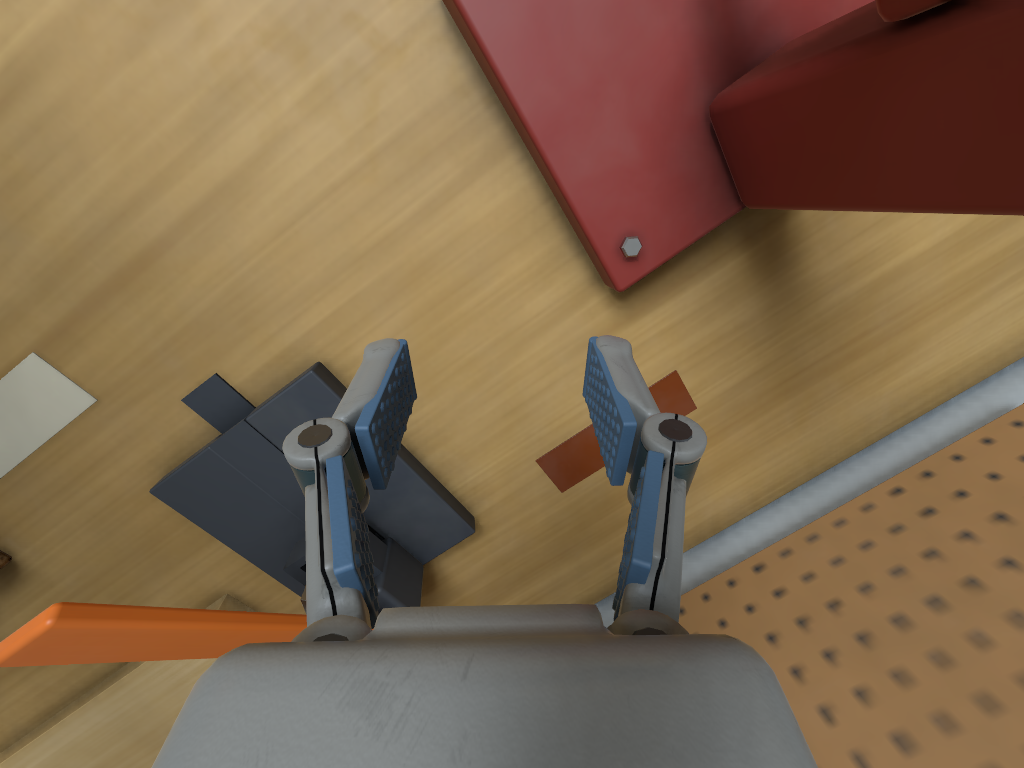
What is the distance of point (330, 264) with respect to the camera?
277 mm

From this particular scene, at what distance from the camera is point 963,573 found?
282mm

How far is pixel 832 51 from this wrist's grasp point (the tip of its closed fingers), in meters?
0.183

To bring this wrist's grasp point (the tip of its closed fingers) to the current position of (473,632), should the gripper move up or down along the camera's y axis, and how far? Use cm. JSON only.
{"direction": "down", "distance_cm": 3.3}

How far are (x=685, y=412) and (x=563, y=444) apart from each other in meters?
0.109

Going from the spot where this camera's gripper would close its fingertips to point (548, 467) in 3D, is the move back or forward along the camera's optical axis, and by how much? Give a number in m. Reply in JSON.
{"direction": "forward", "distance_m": 0.227}

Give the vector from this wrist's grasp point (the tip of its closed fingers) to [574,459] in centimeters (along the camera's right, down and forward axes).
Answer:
(5.9, 6.5, 22.7)

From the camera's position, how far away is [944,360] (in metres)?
0.372

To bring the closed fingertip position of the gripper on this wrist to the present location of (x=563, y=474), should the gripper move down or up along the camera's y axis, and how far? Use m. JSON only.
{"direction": "down", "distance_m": 0.079}

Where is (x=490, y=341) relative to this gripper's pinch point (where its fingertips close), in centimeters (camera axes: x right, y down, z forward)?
(-1.2, -3.3, 17.6)

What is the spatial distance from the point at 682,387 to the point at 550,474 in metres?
0.135

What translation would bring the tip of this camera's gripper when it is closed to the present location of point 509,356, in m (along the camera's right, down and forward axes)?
(0.002, -0.022, 0.183)

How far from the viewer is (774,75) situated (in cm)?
18.9

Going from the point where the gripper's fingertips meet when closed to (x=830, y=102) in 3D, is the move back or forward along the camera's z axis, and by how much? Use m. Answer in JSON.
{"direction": "forward", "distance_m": 0.030}

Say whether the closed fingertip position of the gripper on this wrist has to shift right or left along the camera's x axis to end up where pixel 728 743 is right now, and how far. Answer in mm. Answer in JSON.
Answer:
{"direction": "right", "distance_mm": 27}

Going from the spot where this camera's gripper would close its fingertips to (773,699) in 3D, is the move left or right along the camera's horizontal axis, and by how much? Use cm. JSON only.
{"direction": "right", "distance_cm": 3.4}

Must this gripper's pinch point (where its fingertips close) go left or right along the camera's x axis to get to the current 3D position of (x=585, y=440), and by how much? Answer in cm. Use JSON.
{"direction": "right", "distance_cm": 6.7}

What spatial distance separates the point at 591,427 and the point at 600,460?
0.036 metres

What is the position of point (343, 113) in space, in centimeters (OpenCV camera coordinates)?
(-9.9, -15.9, 24.5)

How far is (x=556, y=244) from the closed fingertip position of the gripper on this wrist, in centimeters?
18.6
